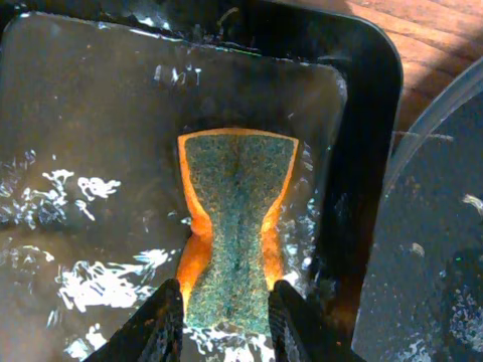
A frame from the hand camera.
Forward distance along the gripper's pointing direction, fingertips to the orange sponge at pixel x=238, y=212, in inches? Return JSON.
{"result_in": 2}
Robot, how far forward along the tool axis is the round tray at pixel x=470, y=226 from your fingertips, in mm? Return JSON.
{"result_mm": 75}
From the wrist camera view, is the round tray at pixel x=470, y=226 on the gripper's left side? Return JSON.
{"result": false}
